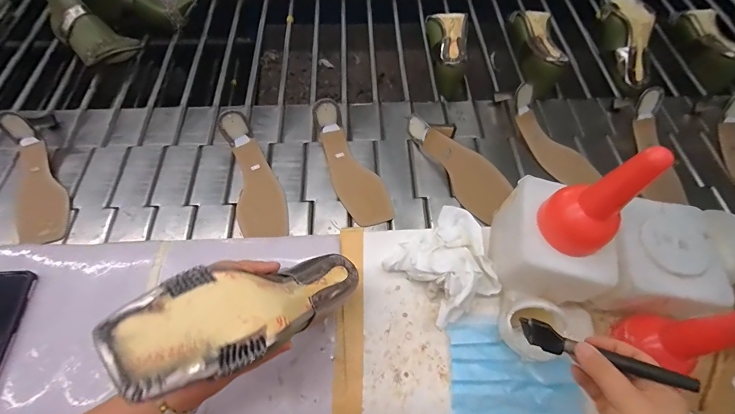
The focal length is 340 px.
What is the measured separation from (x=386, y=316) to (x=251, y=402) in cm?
18.5

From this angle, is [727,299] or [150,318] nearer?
[150,318]

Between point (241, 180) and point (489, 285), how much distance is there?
42.7 centimetres

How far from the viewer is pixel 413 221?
0.57 m

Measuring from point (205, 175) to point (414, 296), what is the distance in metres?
0.41

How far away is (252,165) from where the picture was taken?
1.930 feet

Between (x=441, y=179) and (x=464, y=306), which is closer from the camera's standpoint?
(x=464, y=306)

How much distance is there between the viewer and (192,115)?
671mm

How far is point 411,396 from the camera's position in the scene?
39.9 cm

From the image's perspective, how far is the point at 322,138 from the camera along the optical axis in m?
0.62

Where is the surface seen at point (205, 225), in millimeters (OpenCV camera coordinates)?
(-258, 29, 544)

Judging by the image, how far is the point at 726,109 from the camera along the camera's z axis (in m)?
0.62

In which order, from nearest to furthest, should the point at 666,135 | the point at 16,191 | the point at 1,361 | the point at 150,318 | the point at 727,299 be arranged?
the point at 150,318
the point at 727,299
the point at 1,361
the point at 16,191
the point at 666,135

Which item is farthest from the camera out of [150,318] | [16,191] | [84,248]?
[16,191]

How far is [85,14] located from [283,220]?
58.5cm

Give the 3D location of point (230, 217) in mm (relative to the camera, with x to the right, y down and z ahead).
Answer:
(-223, 18, 558)

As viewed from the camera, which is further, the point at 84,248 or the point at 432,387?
the point at 84,248

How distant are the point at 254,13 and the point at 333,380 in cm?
93.7

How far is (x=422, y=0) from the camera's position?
0.87 meters

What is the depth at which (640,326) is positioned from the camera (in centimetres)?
37.9

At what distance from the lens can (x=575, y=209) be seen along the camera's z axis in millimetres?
348

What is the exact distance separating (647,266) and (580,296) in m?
0.07

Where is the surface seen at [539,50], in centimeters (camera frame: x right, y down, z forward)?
(34.2, -31.1, 67.8)
